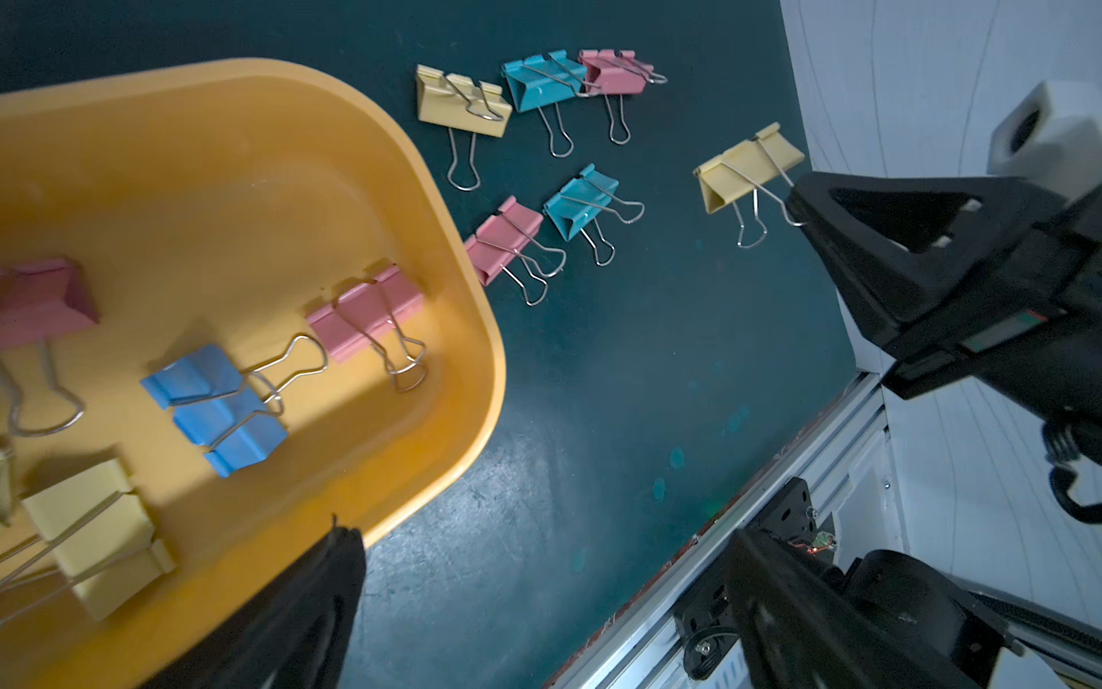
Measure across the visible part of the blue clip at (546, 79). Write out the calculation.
Real size ≈ 3.1 cm
Opposite edges: (540, 55), (553, 103)
Size in the image = √((553 − 540)² + (103 − 55)²) = 50 px
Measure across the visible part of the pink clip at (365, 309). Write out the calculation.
Real size ≈ 2.7 cm
Opposite edges: (352, 289), (382, 334)
Size in the image = √((382 − 352)² + (334 − 289)²) = 54 px
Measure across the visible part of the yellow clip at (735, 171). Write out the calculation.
Real size ≈ 5.1 cm
Opposite edges: (702, 192), (787, 141)
Size in the image = √((787 − 702)² + (192 − 141)²) = 99 px
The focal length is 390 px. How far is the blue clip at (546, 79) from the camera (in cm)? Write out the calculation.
Distance = focal length × real size / size in the image = 390 × 3.1 / 50 = 24.2 cm
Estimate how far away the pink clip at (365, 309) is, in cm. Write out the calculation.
Distance = focal length × real size / size in the image = 390 × 2.7 / 54 = 19.5 cm
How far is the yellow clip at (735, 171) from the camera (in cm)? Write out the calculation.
Distance = focal length × real size / size in the image = 390 × 5.1 / 99 = 20.1 cm
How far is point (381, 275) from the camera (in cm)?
19.8
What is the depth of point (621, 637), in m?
0.285
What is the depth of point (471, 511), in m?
0.234
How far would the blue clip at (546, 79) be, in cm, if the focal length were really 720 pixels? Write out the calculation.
Distance = focal length × real size / size in the image = 720 × 3.1 / 50 = 44.6 cm
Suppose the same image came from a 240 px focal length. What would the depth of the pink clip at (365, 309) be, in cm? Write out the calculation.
Distance = focal length × real size / size in the image = 240 × 2.7 / 54 = 12.0 cm
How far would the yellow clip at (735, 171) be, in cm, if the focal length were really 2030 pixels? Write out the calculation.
Distance = focal length × real size / size in the image = 2030 × 5.1 / 99 = 104.6 cm
